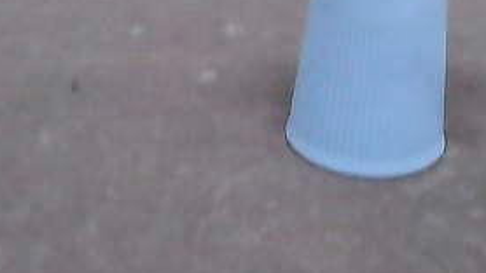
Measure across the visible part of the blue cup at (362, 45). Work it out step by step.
True size: about 6.9 cm
Endpoints: (302, 45), (444, 47)
Apparent size = sqrt((444 - 302)^2 + (47 - 45)^2) = 142 px
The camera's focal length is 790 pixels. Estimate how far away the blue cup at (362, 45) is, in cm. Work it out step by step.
Depth = focal length * true size / apparent size = 790 * 6.9 / 142 = 38.4 cm
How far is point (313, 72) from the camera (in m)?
0.392
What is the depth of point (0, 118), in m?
0.429
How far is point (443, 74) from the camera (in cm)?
39.6
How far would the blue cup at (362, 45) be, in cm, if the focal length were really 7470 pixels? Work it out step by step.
Depth = focal length * true size / apparent size = 7470 * 6.9 / 142 = 363.0 cm
